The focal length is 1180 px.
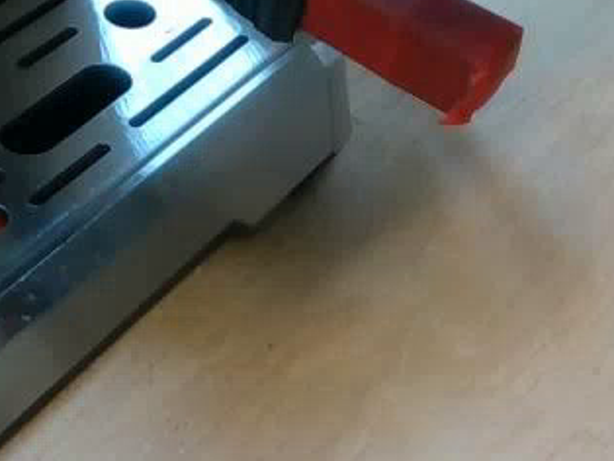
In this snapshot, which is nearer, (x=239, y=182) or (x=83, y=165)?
(x=83, y=165)

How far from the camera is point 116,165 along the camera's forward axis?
0.369 metres

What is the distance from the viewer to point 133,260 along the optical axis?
361 millimetres

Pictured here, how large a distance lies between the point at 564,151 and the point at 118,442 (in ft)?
0.784

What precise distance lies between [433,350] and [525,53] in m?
0.195

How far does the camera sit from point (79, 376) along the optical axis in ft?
1.243

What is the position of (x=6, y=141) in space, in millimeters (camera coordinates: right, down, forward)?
(-96, -29, 378)

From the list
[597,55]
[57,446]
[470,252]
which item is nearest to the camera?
[57,446]

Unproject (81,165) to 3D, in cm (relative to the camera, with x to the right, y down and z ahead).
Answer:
(-7.1, -2.1, 37.1)

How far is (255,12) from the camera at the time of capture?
28.2cm

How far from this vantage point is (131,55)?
0.411 m

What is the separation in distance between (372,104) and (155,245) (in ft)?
0.556

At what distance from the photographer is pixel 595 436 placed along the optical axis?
0.394 m

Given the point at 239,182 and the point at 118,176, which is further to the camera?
the point at 239,182

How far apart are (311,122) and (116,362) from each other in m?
0.114

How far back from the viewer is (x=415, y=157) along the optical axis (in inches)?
19.19

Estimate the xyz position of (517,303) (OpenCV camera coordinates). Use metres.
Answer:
(0.076, 0.027, 0.434)

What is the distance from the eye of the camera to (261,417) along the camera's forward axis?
1.241 ft

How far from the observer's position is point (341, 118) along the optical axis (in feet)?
1.483

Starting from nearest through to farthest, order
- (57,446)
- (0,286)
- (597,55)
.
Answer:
(0,286)
(57,446)
(597,55)

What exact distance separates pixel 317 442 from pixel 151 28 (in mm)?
159

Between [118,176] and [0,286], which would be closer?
[0,286]

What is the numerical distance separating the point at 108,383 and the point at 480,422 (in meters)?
0.122
